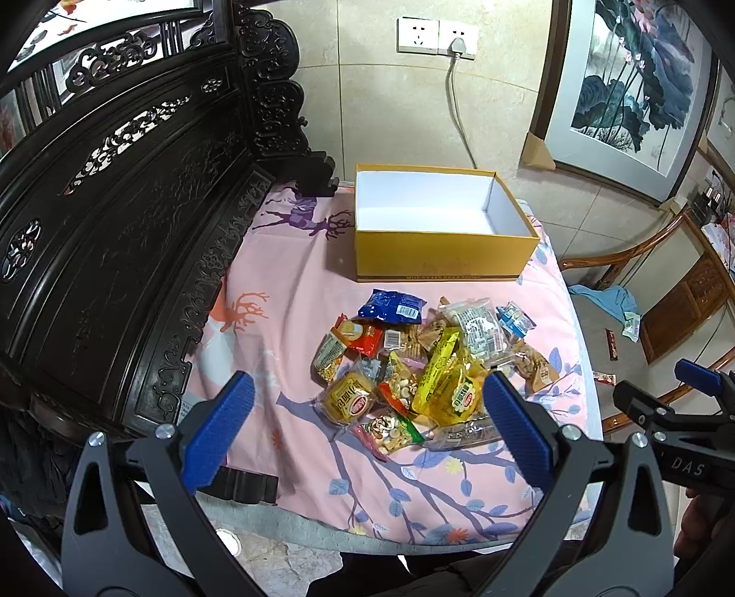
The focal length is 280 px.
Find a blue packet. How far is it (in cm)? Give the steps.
Pixel: (391, 306)
Opposite edges: (366, 302), (422, 312)
Span in the image = √((422 - 366)² + (312 - 302)²) = 57 px
Real span ≈ 8.4 cm
Depth = focal length × real span / span in the image = 280 × 8.4 / 57 = 41.3 cm
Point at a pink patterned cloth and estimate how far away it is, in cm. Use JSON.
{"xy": [285, 331], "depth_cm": 45.1}
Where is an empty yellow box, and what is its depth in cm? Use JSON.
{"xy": [441, 260], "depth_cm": 47.0}
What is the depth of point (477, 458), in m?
0.327
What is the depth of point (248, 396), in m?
0.106
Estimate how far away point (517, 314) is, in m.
0.439
